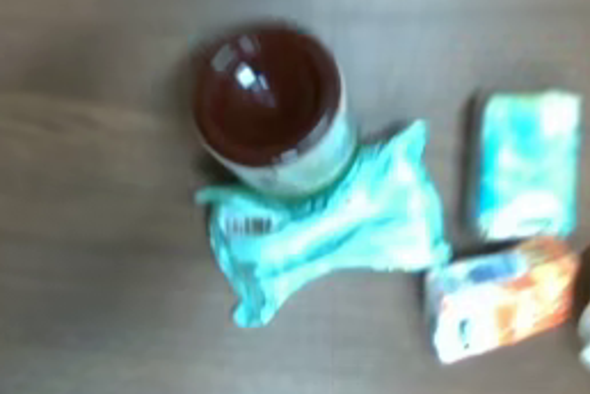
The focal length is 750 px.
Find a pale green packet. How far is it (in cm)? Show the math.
Location: (371, 223)
Edges: (218, 261), (436, 192)
Span in pixels = √((436 − 218)² + (261 − 192)²) = 229 px
Real span ≈ 11.8 cm
Depth = focal length × real span / span in pixels = 750 × 11.8 / 229 = 38.6 cm
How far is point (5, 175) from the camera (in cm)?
38.7
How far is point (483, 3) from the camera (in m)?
0.405
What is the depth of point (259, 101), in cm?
30.9
